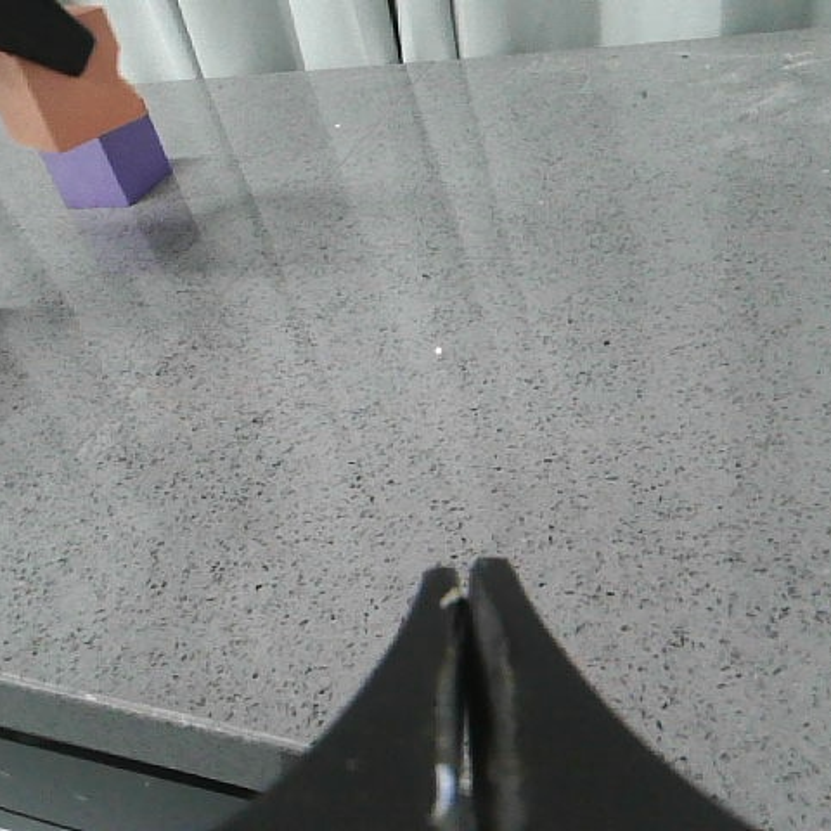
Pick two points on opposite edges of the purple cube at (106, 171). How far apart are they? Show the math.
Actual span ~ 8.2 cm
Endpoints: (59, 188), (163, 151)
Apparent span = sqrt((163 - 59)**2 + (188 - 151)**2) = 110 px
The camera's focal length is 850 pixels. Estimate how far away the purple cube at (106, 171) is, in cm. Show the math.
Depth = focal length * actual span / apparent span = 850 * 8.2 / 110 = 63.4 cm
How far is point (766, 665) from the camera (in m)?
0.262
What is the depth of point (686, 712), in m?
0.255
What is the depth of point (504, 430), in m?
0.367
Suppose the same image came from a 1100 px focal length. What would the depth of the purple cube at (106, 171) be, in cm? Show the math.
Depth = focal length * actual span / apparent span = 1100 * 8.2 / 110 = 82.0 cm
